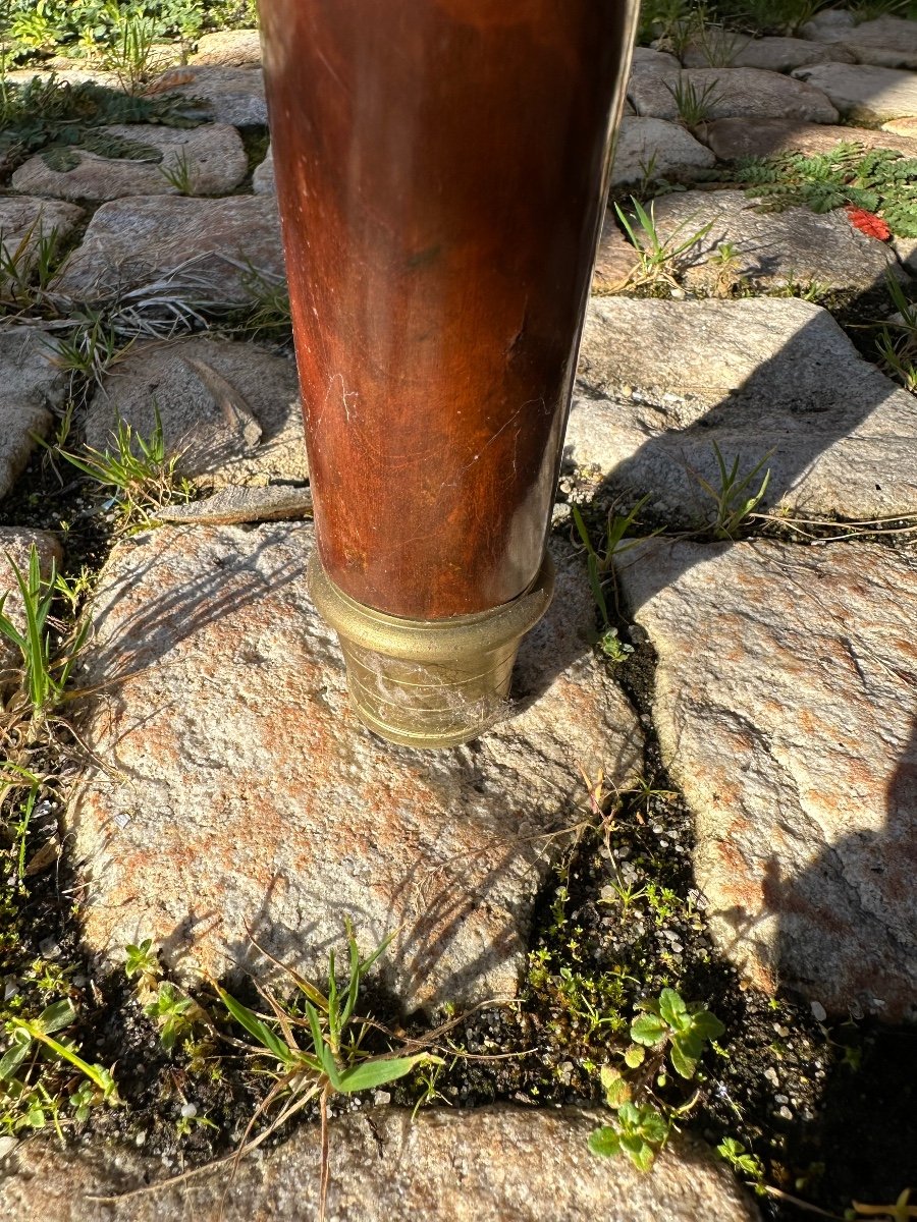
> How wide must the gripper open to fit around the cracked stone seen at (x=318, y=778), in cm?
9.9
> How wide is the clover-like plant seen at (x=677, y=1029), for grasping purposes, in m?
0.013
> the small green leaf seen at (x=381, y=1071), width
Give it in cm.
0.4
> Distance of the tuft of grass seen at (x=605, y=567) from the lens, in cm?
33.1
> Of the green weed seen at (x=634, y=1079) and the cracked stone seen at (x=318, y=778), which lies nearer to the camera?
green weed
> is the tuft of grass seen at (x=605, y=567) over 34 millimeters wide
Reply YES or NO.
NO
